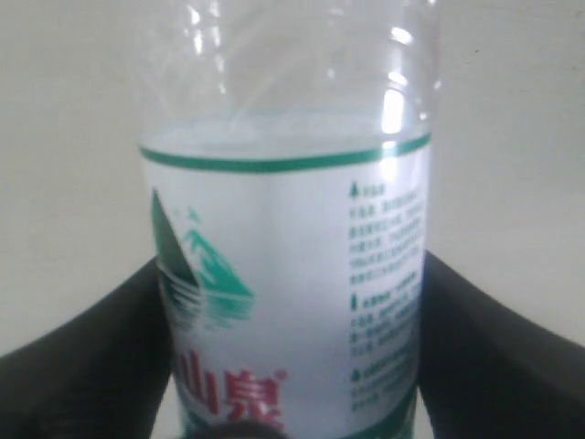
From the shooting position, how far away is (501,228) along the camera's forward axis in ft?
0.95

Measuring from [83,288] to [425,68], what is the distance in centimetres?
23.1

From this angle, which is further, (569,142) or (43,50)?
(569,142)

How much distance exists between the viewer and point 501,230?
0.955ft

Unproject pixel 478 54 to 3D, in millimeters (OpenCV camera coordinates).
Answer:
(109, -84, 264)

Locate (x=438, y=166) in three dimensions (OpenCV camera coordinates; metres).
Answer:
(0.090, -0.020, 0.274)

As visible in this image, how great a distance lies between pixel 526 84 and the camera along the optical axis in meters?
0.27

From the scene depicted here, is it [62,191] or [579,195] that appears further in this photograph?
[579,195]

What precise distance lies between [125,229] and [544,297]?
0.27 m

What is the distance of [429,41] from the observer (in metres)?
0.26

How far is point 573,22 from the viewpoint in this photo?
27.0cm

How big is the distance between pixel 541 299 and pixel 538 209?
63mm

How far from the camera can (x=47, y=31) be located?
0.744 ft

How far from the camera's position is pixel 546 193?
291 millimetres

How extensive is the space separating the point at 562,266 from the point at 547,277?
0.48 inches

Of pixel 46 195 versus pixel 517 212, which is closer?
pixel 46 195

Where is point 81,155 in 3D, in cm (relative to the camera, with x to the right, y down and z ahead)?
(-11.1, -2.3, 24.1)

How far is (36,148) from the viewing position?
0.777 feet

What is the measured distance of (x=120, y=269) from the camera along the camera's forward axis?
0.26m

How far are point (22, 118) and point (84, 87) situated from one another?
35mm

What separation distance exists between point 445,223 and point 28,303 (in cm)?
24.8
